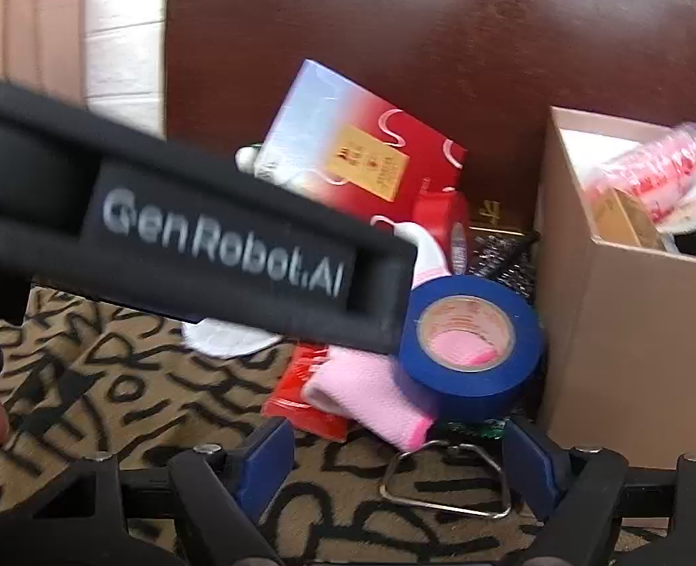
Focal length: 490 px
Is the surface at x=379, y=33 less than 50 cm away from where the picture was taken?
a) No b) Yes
b
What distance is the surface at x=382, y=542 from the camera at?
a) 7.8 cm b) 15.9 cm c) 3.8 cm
b
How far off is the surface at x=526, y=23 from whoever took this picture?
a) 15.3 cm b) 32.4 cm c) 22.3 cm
b
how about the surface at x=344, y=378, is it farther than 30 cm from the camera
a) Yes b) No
b
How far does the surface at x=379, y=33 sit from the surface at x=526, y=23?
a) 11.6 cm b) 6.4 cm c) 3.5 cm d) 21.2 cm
a
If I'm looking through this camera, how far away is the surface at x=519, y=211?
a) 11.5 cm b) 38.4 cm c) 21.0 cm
b
